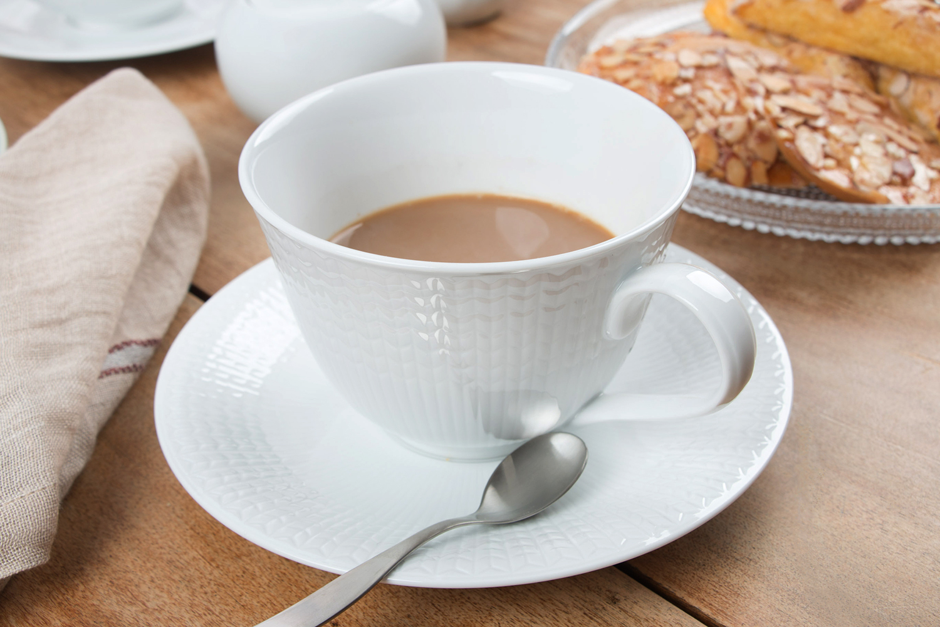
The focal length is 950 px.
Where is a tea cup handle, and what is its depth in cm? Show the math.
Position in the image: (714, 320)
Edge pixels: (625, 417), (719, 282)
Apparent span = √((719 - 625)² + (417 - 282)²) = 165 px
Real span ≈ 3.7 cm
Depth = focal length × real span / apparent span = 950 × 3.7 / 165 = 21.3 cm
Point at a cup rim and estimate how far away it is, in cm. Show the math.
Position in the image: (422, 264)
Edge pixels: (242, 170), (689, 185)
Apparent span = √((689 - 242)² + (185 - 170)²) = 447 px
Real span ≈ 10.2 cm
Depth = focal length × real span / apparent span = 950 × 10.2 / 447 = 21.7 cm
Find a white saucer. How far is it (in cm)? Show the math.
Position in the image: (389, 489)
Edge pixels: (159, 437), (765, 461)
Apparent span = √((765 - 159)² + (461 - 437)²) = 606 px
Real span ≈ 15.5 cm
Depth = focal length × real span / apparent span = 950 × 15.5 / 606 = 24.3 cm
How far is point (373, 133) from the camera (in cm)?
28.5
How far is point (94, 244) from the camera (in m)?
0.296
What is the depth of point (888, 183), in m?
0.328
